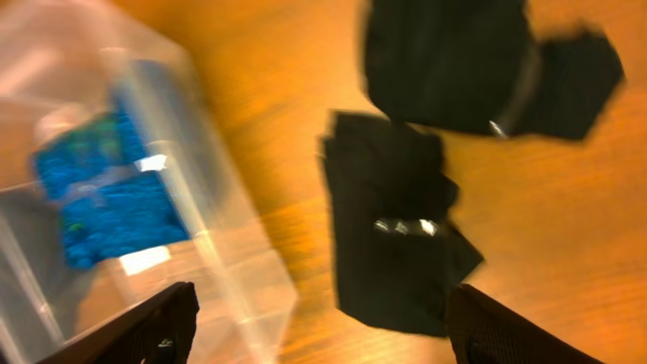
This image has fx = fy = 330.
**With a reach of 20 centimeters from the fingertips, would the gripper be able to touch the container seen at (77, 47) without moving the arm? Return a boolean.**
false

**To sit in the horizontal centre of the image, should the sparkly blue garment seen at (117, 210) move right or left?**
right

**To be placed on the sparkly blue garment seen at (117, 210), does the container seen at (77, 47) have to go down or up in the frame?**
down

